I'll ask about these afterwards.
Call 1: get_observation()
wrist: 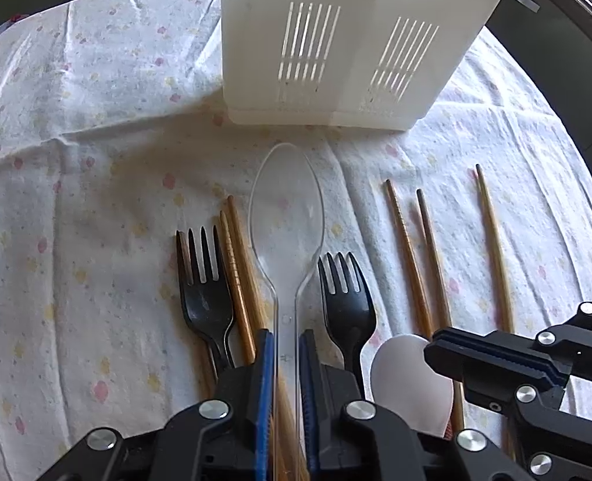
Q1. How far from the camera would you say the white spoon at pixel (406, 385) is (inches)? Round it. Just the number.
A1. 6

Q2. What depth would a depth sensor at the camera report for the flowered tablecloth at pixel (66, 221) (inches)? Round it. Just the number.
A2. 7

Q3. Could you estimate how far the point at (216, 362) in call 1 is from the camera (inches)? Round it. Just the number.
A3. 6

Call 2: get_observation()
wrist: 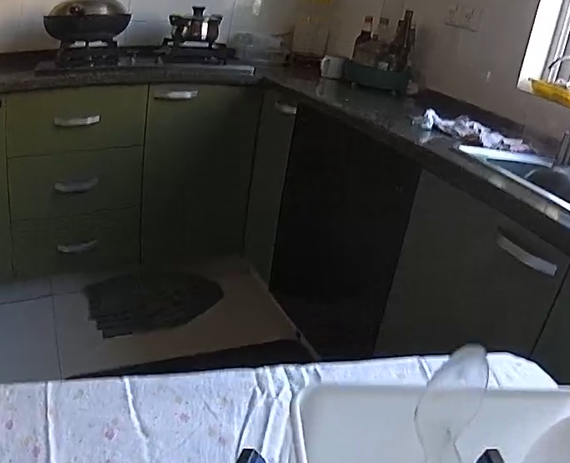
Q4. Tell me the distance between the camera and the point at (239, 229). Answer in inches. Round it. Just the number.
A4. 78

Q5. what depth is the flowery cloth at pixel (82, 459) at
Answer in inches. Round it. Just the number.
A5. 13

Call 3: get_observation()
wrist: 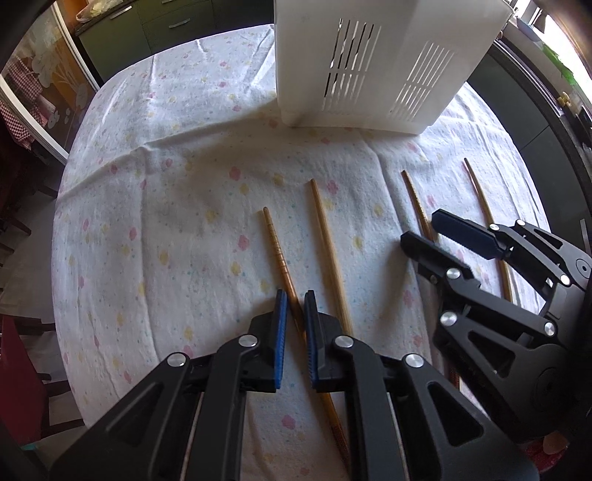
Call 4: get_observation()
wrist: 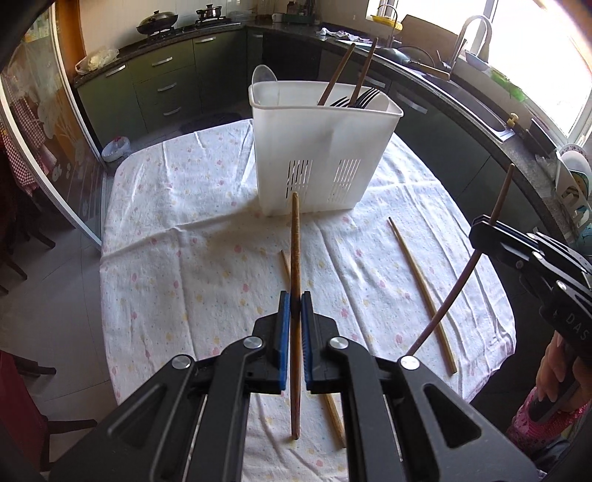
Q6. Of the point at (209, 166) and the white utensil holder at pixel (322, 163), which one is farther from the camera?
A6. point at (209, 166)

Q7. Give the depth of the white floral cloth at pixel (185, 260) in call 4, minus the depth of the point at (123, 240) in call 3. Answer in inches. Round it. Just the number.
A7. 5

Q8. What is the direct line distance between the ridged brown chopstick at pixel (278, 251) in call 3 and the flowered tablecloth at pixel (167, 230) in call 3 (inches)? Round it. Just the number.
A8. 3

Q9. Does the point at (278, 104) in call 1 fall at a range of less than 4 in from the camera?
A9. No.

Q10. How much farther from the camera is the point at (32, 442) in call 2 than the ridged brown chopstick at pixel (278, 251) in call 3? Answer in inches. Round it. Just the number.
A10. 7

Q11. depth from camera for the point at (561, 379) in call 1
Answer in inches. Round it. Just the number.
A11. 4

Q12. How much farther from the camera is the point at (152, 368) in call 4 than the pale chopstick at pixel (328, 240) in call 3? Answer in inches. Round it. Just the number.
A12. 2

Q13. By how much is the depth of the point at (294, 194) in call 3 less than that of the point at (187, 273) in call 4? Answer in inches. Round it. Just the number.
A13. 4

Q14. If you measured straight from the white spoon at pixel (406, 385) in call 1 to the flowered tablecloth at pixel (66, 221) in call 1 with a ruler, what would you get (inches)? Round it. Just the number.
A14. 8

